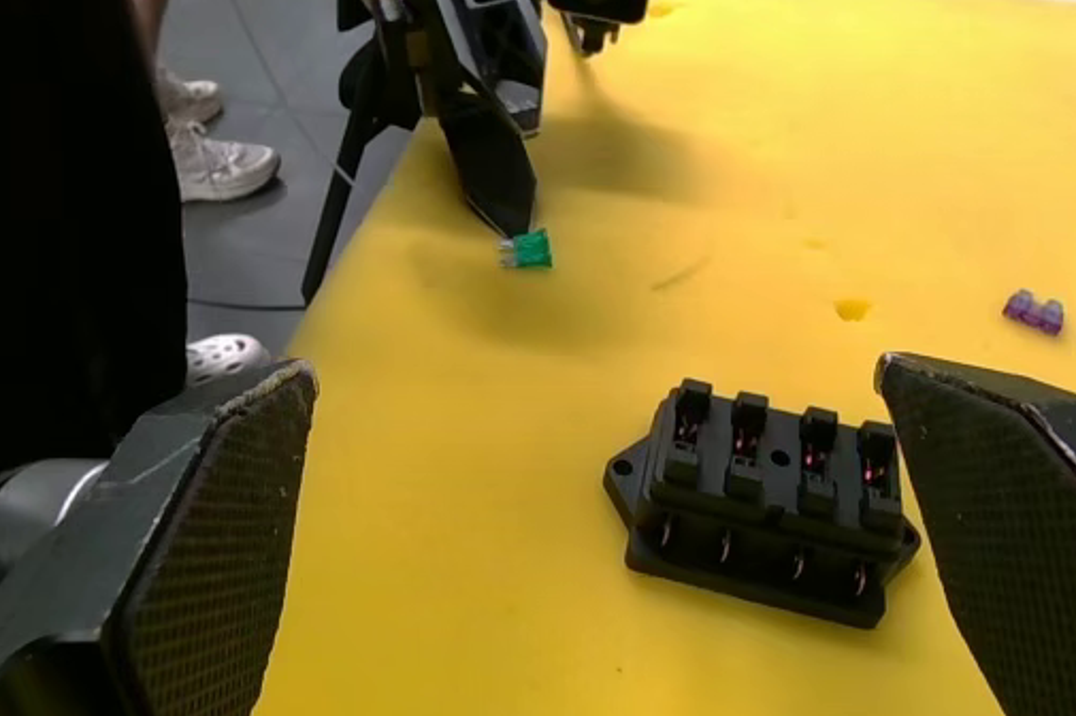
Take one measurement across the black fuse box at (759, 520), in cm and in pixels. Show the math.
True size ~ 4.9 cm
Edge pixels: (740, 597), (786, 413)
Apparent size = sqrt((786 - 740)**2 + (597 - 413)**2) = 190 px
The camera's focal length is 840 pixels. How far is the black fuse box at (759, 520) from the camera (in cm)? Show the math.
Distance from the camera = focal length * true size / apparent size = 840 * 4.9 / 190 = 21.7 cm
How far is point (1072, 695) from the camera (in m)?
0.069
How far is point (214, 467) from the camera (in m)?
0.071
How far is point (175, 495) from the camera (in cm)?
6.6
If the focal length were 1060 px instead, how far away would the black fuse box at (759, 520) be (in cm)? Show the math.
Distance from the camera = focal length * true size / apparent size = 1060 * 4.9 / 190 = 27.3 cm
